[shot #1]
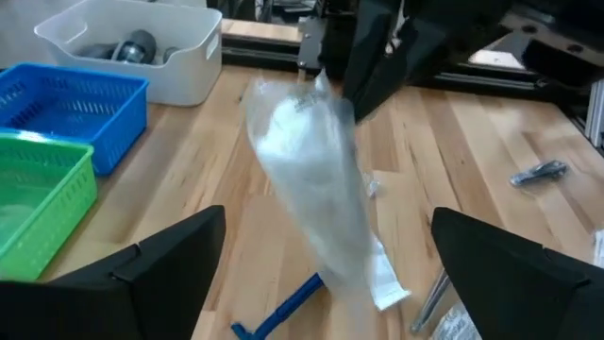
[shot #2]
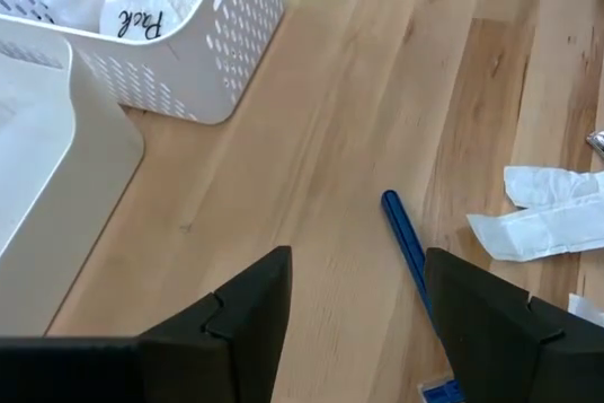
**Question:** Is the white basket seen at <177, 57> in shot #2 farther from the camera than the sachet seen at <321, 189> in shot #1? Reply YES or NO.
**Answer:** YES.

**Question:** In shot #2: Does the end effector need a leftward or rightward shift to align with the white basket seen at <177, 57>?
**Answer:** Left.

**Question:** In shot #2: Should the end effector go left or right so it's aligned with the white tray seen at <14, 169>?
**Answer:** Left.

